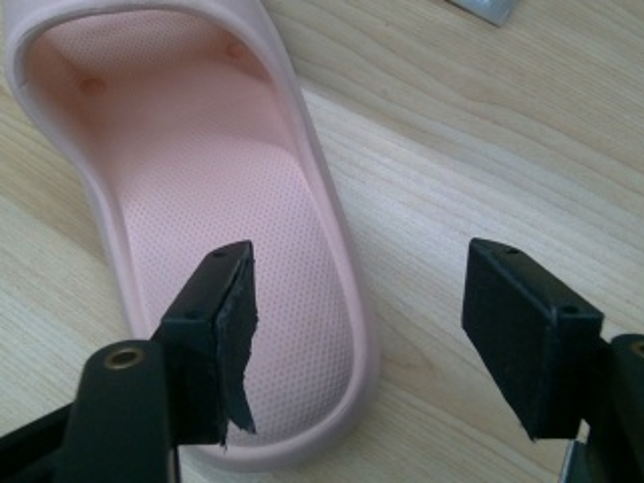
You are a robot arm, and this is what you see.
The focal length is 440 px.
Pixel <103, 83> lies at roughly 0.192 m from the camera.
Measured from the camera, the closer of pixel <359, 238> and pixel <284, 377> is pixel <284, 377>.
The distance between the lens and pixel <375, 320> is 0.164 m.
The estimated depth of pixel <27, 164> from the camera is 0.200 m.
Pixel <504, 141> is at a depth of 0.207 m.
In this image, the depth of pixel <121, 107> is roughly 0.187 m.
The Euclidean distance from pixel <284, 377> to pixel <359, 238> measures 0.072 m.
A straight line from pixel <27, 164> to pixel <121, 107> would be 0.056 m long.
